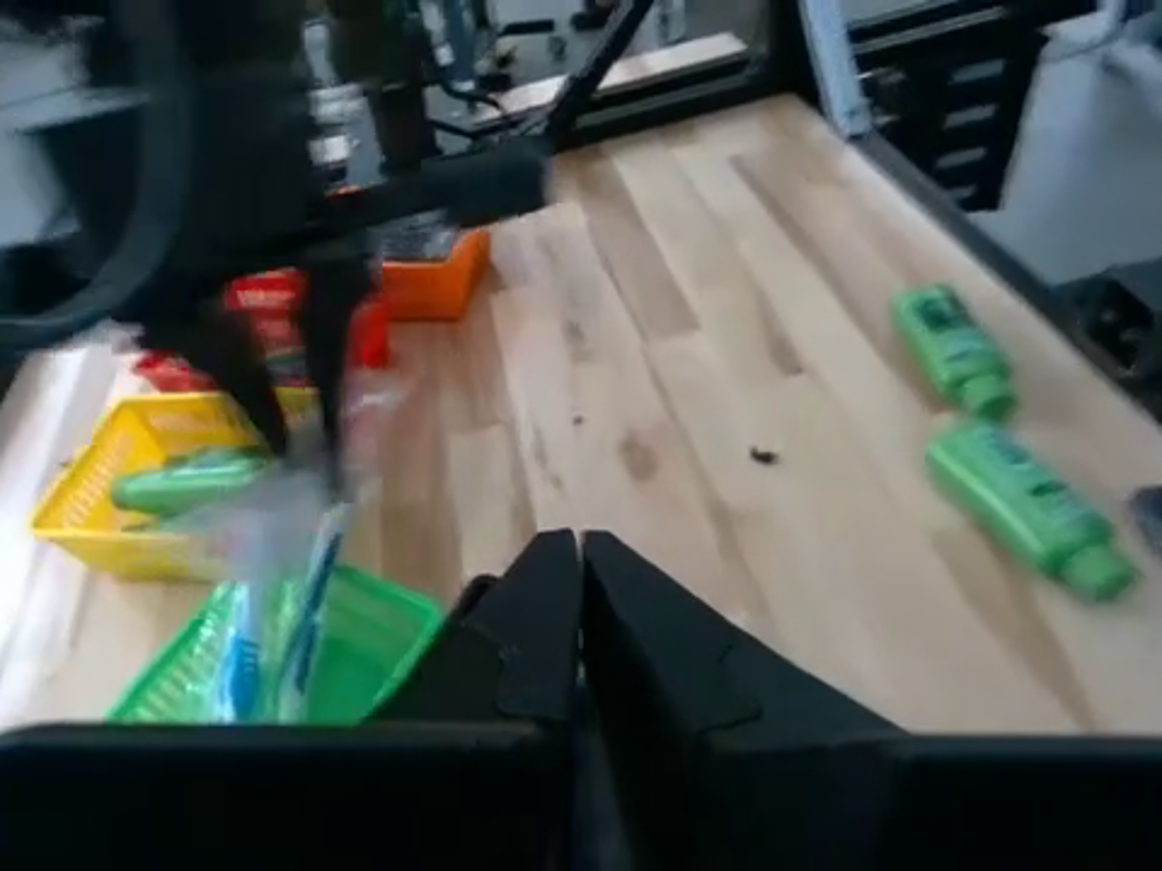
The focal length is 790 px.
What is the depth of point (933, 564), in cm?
37.1
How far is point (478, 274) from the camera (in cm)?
62.6
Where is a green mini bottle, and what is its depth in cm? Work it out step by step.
Location: (991, 475)
Endpoints: (1004, 543), (1058, 481)
Apparent size = √((1058 - 1004)² + (543 - 481)²) = 82 px
Real size ≈ 3.8 cm
Distance = focal length × real size / apparent size = 790 × 3.8 / 82 = 36.6 cm
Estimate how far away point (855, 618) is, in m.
0.361
